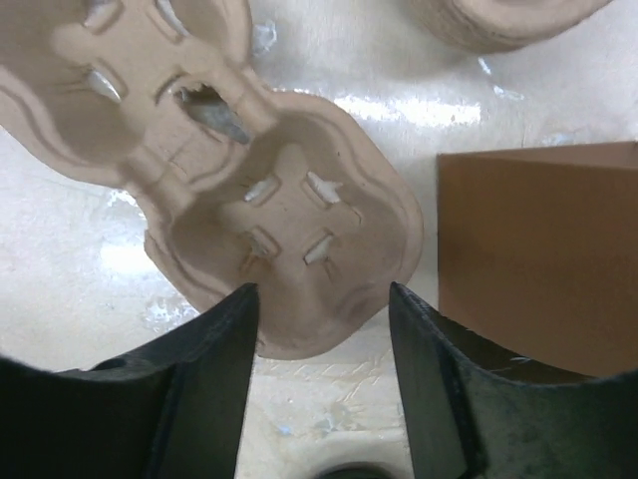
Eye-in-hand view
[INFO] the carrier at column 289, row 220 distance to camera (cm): 21.0
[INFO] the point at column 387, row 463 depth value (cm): 25.7
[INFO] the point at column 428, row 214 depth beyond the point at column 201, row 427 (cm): 13.3
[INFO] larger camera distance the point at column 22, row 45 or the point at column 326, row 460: point at column 326, row 460
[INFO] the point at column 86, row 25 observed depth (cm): 17.9
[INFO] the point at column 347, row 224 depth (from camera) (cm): 21.2
